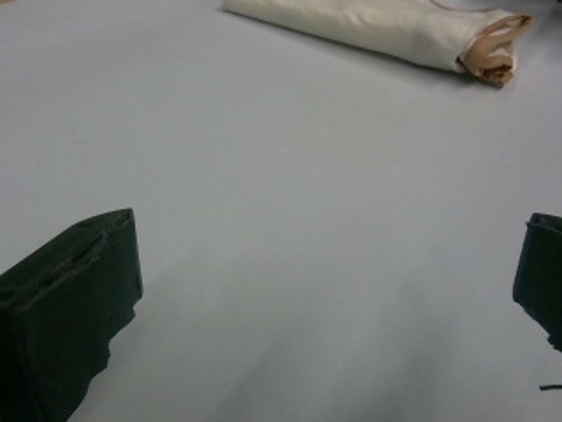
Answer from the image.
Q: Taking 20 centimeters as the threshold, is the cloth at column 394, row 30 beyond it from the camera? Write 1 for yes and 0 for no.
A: 1
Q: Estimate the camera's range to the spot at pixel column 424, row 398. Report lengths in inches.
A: Its depth is about 4.8 inches.
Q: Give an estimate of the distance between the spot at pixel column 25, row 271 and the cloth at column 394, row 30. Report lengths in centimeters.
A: I'd say 26.6 centimeters.
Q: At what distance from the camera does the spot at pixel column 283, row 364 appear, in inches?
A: I'd estimate 5.1 inches.
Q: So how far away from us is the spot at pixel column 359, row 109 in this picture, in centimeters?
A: I'd say 23.1 centimeters.
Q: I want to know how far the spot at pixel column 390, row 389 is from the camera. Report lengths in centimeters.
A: Around 12.5 centimeters.
